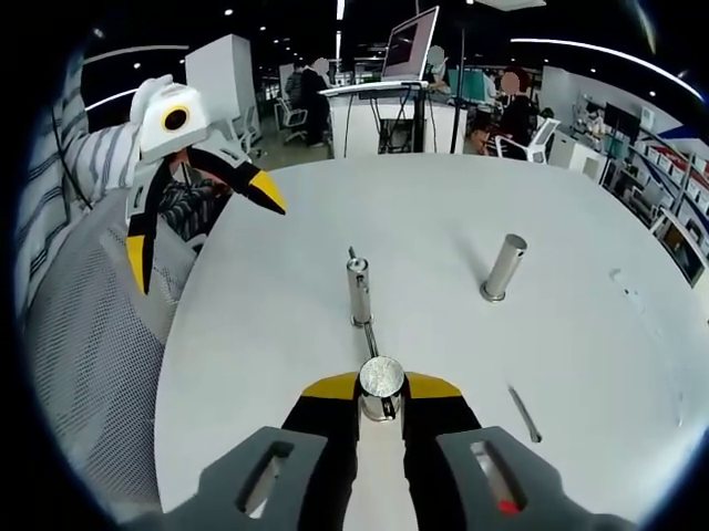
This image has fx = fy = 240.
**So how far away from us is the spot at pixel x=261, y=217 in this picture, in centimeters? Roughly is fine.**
Its depth is about 31 centimeters.

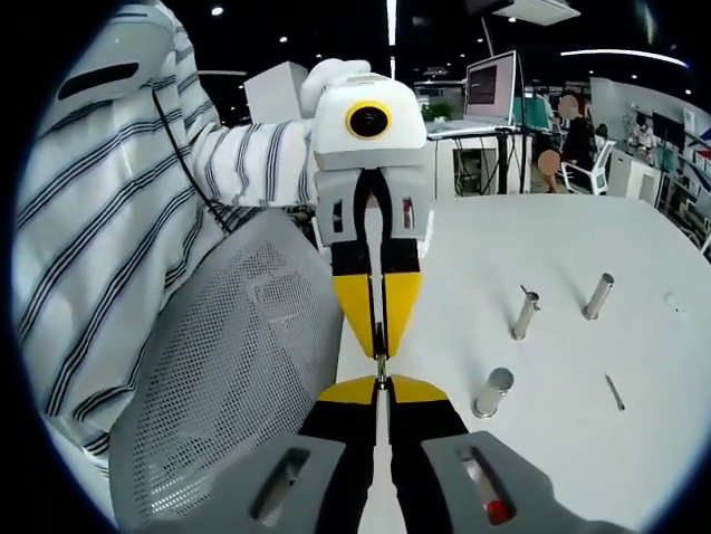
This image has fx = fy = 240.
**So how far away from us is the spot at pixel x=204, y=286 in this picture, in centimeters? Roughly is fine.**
Its depth is about 20 centimeters.

